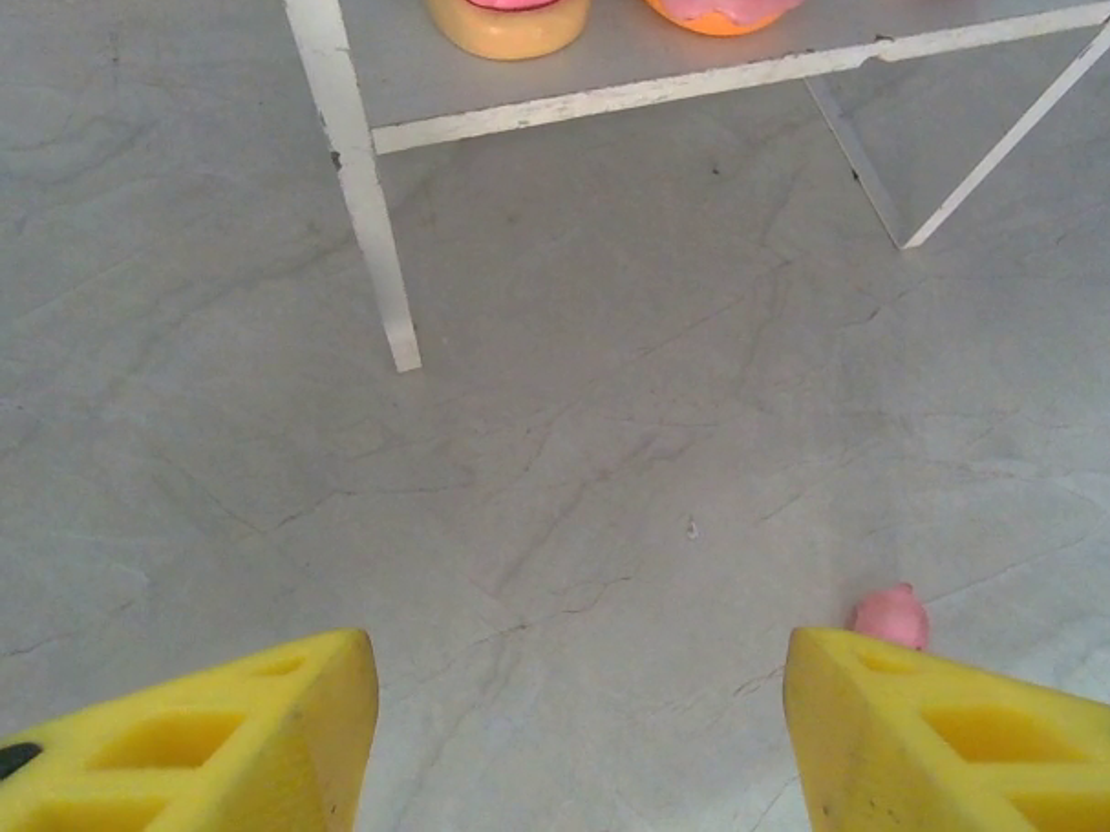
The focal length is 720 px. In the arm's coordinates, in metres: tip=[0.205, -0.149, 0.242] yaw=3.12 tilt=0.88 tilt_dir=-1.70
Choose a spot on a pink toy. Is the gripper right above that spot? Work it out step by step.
Pink toy: pixel (891, 613)
Spot straight below the gripper: (509, 703)
Offset right in the image ≈ 0.160 m
Offset up in the image ≈ 0.032 m
Image right, in the arm's axes = (cos(yaw), sin(yaw)) = (cos(3.12), sin(3.12)) = (-1.000, 0.022)
Image up, in the arm's axes = (-sin(yaw), cos(yaw)) = (-0.022, -1.000)
Move = offset right · image right + offset up · image up = 0.160 · (-1.000, 0.022) + 0.032 · (-0.022, -1.000) = (-0.161, -0.028) m
Goal = tip + move = (0.205, -0.149) + (-0.161, -0.028) = (0.044, -0.177) m
Distance to move = √((-0.161)² + (-0.028)²) = 0.163 m
Lined up (within 0.02 m)? 0.163 ≥ 0.02, so no
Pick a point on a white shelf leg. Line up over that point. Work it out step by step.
White shelf leg: pixel (339, 101)
Spot straight below the gripper: (509, 703)
Offset right in the image ≈ -0.055 m
Offset up in the image ≈ 0.140 m
Image right, in the arm's axes = (cos(yaw), sin(yaw)) = (cos(3.12), sin(3.12)) = (-1.000, 0.022)
Image up, in the arm's axes = (-sin(yaw), cos(yaw)) = (-0.022, -1.000)
Move = offset right · image right + offset up · image up = -0.055 · (-1.000, 0.022) + 0.140 · (-0.022, -1.000) = (0.052, -0.141) m
Goal = tip + move = (0.205, -0.149) + (0.052, -0.141) = (0.257, -0.290) m
Distance to move = √(0.052² + (-0.141)²) = 0.150 m
Lined up before moving (within 0.02 m)? 0.150 ≥ 0.02, so no
